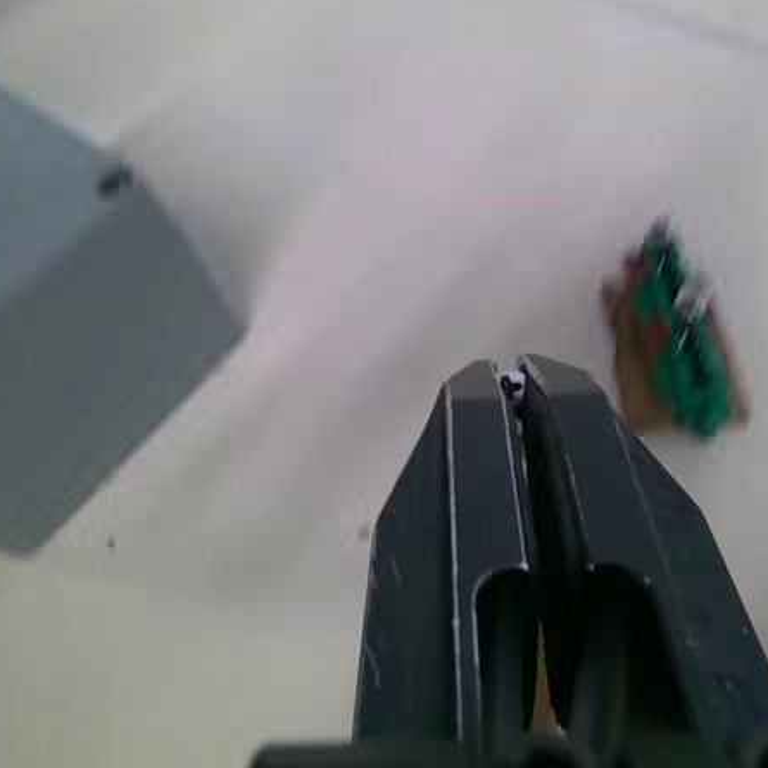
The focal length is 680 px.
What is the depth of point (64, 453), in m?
0.145
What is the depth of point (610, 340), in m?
0.157
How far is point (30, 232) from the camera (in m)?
0.123
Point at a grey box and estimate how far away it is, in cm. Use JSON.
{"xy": [61, 314], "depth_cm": 12.8}
